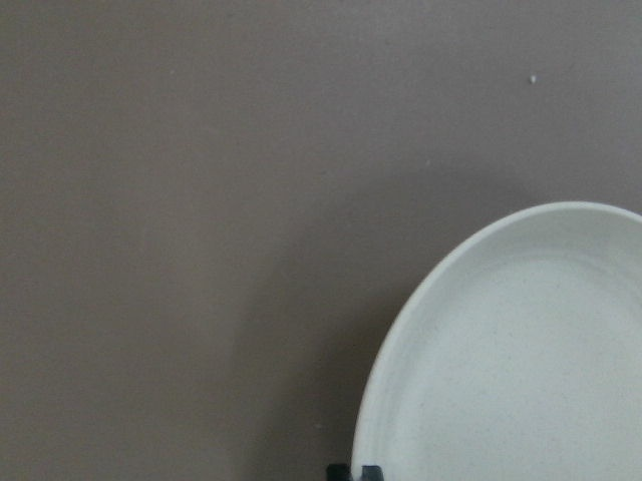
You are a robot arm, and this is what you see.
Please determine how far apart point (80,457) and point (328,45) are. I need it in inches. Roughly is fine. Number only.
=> 7
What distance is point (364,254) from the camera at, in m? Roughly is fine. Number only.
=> 0.20
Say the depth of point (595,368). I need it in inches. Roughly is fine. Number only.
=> 8
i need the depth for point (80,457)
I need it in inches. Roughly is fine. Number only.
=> 6
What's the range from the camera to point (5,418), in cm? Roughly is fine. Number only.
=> 15
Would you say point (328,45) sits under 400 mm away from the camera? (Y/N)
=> Y
